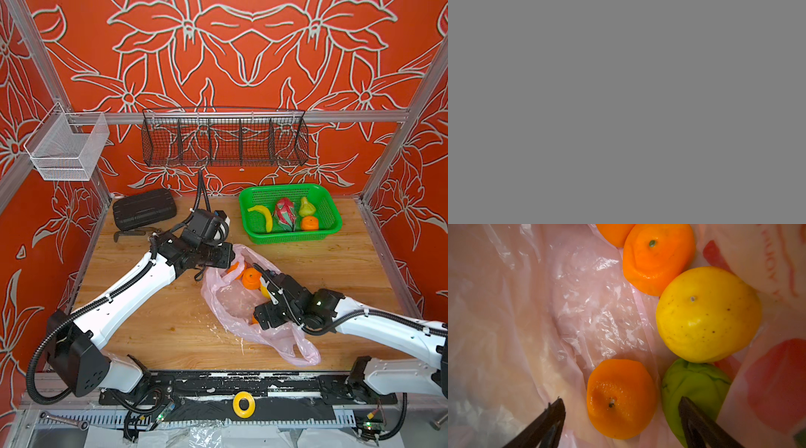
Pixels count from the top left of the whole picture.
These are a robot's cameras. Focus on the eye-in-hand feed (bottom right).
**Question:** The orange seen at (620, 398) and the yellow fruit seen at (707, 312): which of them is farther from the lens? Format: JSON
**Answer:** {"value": "orange"}

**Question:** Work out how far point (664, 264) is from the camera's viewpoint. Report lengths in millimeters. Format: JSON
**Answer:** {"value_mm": 115}

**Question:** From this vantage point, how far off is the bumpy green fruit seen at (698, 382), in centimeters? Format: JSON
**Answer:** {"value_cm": 10.3}

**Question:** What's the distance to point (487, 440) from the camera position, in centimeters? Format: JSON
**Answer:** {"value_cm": 19.9}

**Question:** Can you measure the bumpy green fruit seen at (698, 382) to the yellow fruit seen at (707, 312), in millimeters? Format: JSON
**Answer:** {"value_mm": 54}

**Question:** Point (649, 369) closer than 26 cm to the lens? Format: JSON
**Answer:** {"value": true}

